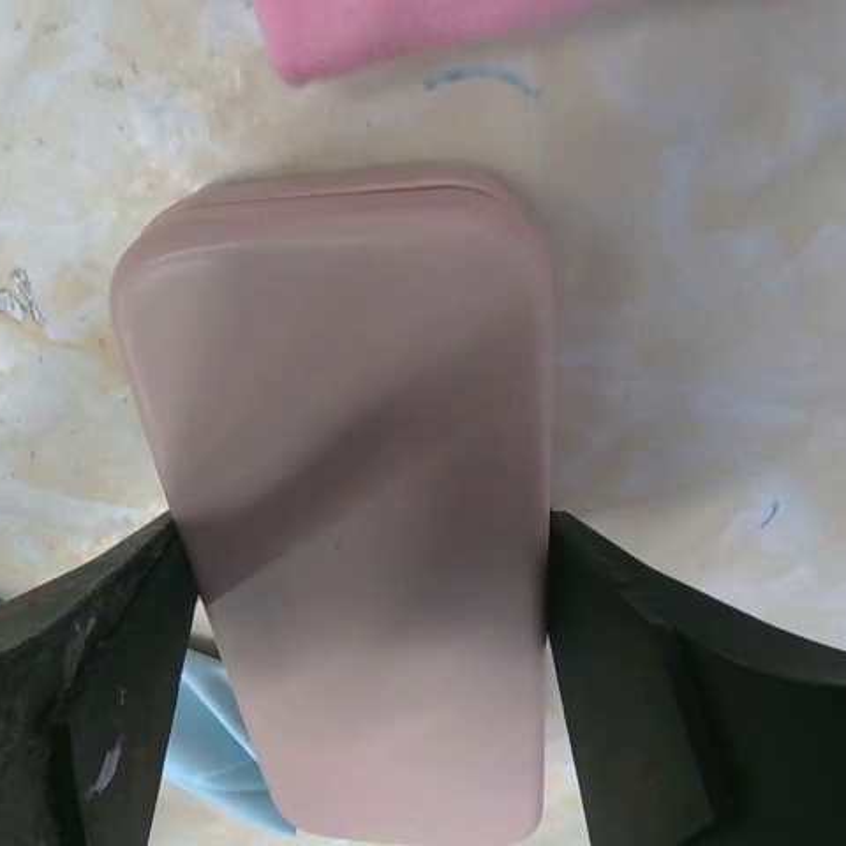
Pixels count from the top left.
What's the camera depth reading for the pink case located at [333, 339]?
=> about 10.5 cm
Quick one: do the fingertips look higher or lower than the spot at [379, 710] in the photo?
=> higher
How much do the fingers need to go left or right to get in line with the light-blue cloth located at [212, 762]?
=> left by 4.9 cm
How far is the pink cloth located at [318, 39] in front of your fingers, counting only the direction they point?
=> about 2.2 cm
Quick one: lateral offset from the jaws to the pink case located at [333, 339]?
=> left by 0.6 cm
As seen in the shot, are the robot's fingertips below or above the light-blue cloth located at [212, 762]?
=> above
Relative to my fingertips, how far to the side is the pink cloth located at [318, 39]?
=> left by 0.7 cm
